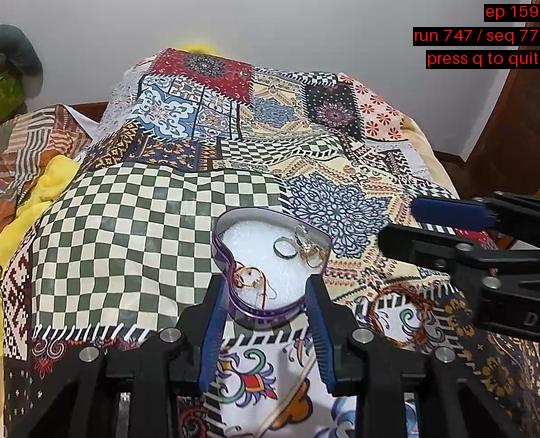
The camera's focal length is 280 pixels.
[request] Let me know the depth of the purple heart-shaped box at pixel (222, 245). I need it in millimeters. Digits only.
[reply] 213
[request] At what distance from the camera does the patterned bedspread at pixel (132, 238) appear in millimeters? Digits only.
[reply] 220
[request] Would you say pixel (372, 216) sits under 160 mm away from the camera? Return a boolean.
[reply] False
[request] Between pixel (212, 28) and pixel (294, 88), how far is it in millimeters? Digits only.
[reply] 771
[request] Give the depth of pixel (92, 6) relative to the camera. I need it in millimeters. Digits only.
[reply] 816
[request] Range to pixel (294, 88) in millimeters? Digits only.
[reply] 674
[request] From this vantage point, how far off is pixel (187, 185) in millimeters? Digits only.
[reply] 275
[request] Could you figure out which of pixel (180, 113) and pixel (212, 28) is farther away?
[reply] pixel (212, 28)
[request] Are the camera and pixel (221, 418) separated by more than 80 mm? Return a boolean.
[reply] True
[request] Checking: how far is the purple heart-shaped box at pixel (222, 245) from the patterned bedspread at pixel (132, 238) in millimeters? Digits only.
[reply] 83
